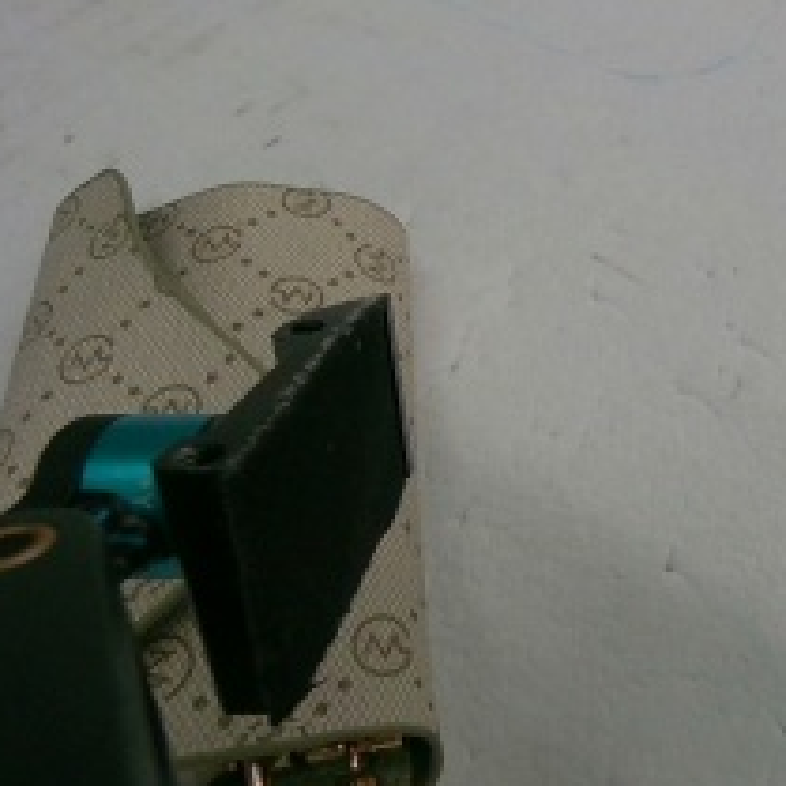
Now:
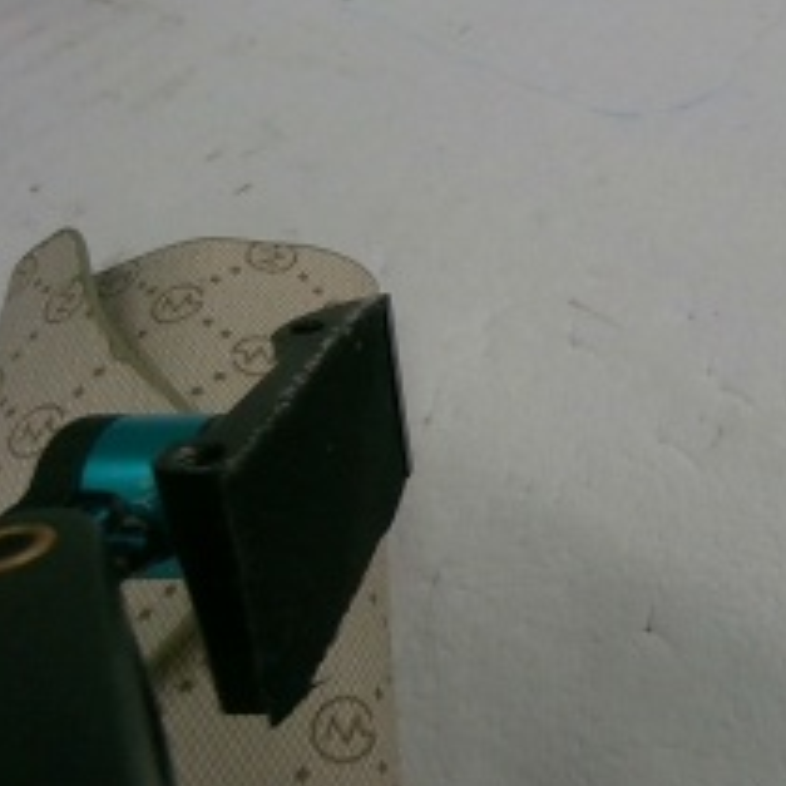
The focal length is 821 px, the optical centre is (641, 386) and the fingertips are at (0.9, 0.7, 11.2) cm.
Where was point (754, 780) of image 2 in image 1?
[771, 710]
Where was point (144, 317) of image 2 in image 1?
[185, 257]
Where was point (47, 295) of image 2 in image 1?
[91, 232]
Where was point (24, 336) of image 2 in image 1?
[70, 271]
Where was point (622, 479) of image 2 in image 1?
[644, 426]
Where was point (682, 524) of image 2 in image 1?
[702, 470]
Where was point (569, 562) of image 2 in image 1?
[592, 503]
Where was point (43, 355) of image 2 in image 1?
[89, 288]
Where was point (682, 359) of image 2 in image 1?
[702, 313]
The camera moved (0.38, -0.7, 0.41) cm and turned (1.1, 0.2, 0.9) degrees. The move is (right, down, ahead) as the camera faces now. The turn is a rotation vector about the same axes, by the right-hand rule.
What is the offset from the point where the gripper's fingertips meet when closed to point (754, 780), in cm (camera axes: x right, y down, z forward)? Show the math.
Same point in image 1: (771, 710)
Lens distortion: small
Corrected for the turn = (771, 710) rotated by (-1.1, -0.2, -0.9) degrees = (774, 726)
Shift in y = 726 - 780 = -54 px
Pixels from centre = 726 - 386 = 340 px
Depth = (focal length * move down - pixels from centre * move ahead) / shift = (821 * (-0.7) - 340 * 0.41) / (-54) = (-574.7 - 139.4) / (-54) = -714.1 / (-54) = 13.2 cm
Right of the camera = (x - centre x) * depth / focal length = (754 - 641) * 13.2 / 821 = 1.8 cm
Down from the camera = (y - centre y) * depth / focal length = (780 - 386) * 13.2 / 821 = 6.3 cm
Offset = (right, down, depth) - fingertips = (1.8, 6.3, 13.2) - (0.9, 0.7, 11.2) = (0.9, 5.6, 2.0) cm
Between the fingers? no
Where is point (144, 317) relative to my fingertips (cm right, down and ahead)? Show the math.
Same point in image 1: (185, 257)
Lens distortion: small
Corrected for the turn = (185, 257) rotated by (-1.1, -0.2, -0.9) degrees = (181, 280)
Shift in x = 181 - 144 = 37 px
Pixels from centre = 181 - 641 = -460 px
Depth = (focal length * move right - pixels from centre * move ahead) / shift = (821 * 0.38 - (-460) * 0.41) / 37 = (311.98 - (-188.6)) / 37 = 500.58 / 37 = 13.5 cm
Right of the camera = (x - centre x) * depth / focal length = (144 - 641) * 13.5 / 821 = -8.2 cm
Down from the camera = (y - centre y) * depth / focal length = (317 - 386) * 13.5 / 821 = -1.1 cm
Offset = (right, down, depth) - fingertips = (-8.2, -1.1, 13.5) - (0.9, 0.7, 11.2) = (-9.1, -1.8, 2.3) cm
Between the fingers? no
